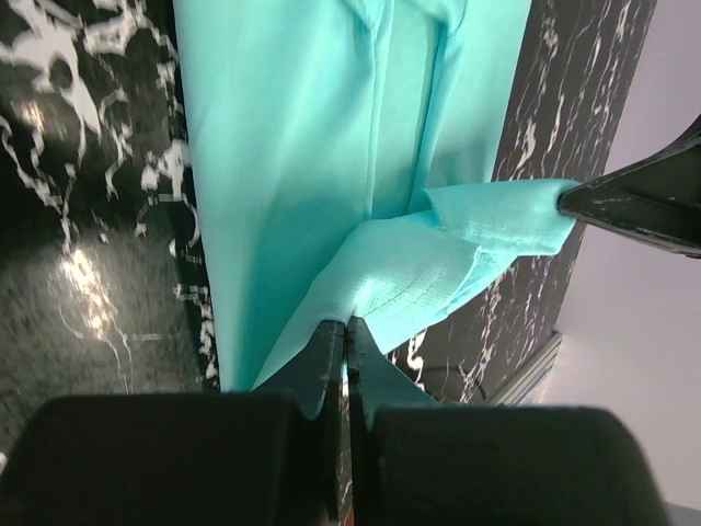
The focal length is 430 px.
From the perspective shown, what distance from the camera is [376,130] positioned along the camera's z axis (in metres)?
0.218

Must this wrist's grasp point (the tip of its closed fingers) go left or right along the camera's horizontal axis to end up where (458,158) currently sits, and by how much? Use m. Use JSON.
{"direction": "right", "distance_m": 0.073}

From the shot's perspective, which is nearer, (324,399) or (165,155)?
(324,399)

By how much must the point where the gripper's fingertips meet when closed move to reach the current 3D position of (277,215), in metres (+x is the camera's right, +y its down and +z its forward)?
(-0.032, -0.043, 0.045)

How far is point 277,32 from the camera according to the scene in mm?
162

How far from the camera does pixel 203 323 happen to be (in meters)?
0.200

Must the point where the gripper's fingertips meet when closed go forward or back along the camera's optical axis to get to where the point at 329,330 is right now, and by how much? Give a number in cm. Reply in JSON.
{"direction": "back", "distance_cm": 2.9}

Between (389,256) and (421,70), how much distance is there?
0.120 metres

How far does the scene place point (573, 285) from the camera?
27.68 inches

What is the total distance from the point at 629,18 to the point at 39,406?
22.66 inches

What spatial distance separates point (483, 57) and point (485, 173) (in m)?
0.084

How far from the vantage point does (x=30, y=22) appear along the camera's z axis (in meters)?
0.120

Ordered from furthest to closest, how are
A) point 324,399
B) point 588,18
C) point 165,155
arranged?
point 588,18, point 165,155, point 324,399

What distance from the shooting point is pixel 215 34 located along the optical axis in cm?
14.8

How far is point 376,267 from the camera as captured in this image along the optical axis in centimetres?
16.6

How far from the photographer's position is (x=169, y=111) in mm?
155

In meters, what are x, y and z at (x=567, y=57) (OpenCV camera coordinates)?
(0.188, -0.182, 0.368)

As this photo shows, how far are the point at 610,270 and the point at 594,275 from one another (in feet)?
0.089

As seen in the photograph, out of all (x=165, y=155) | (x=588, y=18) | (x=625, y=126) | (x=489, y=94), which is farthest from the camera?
(x=625, y=126)

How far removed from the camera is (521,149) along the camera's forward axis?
371mm

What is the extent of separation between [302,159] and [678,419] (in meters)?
0.769

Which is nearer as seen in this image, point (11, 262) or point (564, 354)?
point (11, 262)

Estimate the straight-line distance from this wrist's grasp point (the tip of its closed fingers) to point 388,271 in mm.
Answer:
30

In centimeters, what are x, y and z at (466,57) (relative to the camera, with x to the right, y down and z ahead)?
(6.8, -12.4, 25.2)

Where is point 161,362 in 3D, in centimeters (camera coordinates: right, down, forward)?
(-8.6, 4.3, 19.2)

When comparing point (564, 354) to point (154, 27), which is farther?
point (564, 354)
